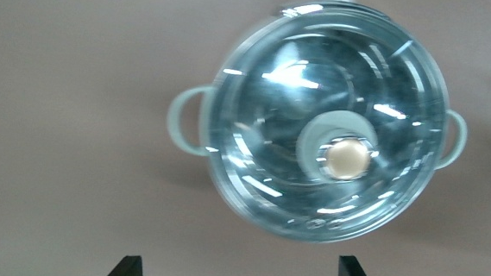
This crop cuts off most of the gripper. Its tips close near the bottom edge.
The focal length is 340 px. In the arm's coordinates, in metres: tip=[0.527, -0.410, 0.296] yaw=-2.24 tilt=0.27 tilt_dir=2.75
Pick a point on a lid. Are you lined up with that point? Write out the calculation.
Lid: at (327, 119)
Where the gripper would land: (237, 138)
Gap right in the image ~ 0.077 m
Gap up in the image ~ 0.029 m
Image right, in the arm's axes = (cos(yaw), sin(yaw)) = (cos(-2.24), sin(-2.24)) = (-0.620, -0.784)
Image up, in the arm's axes = (-sin(yaw), cos(yaw)) = (0.784, -0.620)
Move = gap right * image right + gap up * image up = 0.077 * (-0.620, -0.784) + 0.029 * (0.784, -0.620) = (-0.025, -0.078) m
Goal = tip + move = (0.527, -0.410) + (-0.025, -0.078) = (0.502, -0.488) m
Length of the move = sqrt((-0.025)**2 + (-0.078)**2) = 0.082 m
Lined up (within 0.02 m)? 0.082 >= 0.02, so no
